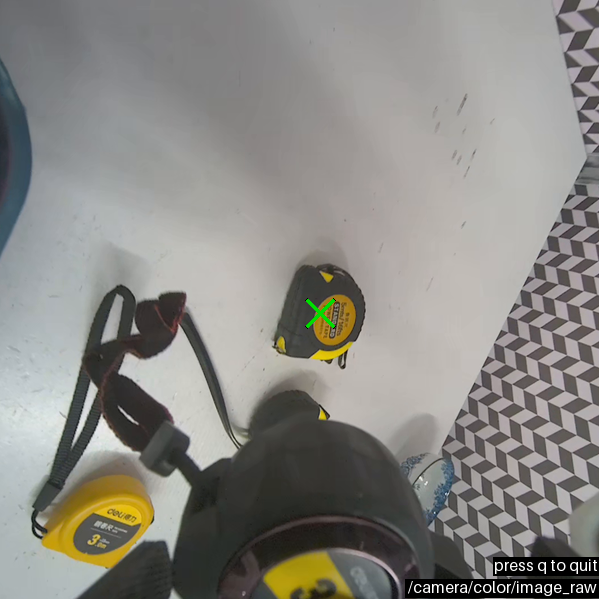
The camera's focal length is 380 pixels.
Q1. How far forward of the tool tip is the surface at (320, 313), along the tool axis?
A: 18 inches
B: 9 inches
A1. B

